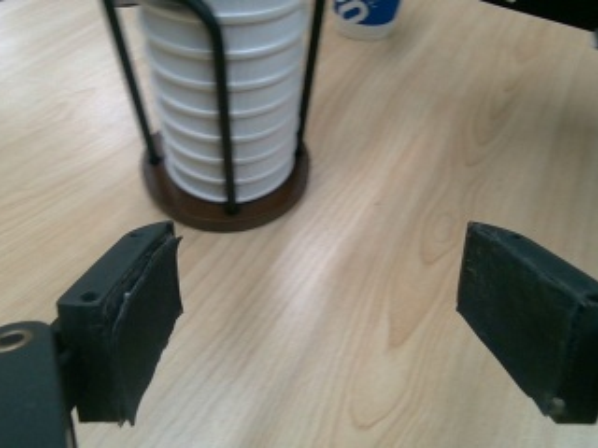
Input: what depth is the point at (518, 88) at
Use centimetres.
Output: about 36.3 cm
Input: what depth is the point at (449, 45) at
Use centimetres.
Output: about 40.2 cm
Input: what depth is the point at (303, 303) at
Use centimetres.
Output: about 21.1 cm
Input: what depth is the point at (412, 114) at
Use centimetres.
Output: about 32.5 cm
Input: what depth is the point at (172, 260) at
Use centimetres.
Output: about 9.5 cm
Input: what depth is the point at (522, 70) at
Use centimetres.
Output: about 38.4 cm
Input: Is the camera more than 4 cm away from the point at (516, 305)? Reply YES or NO.
Output: YES
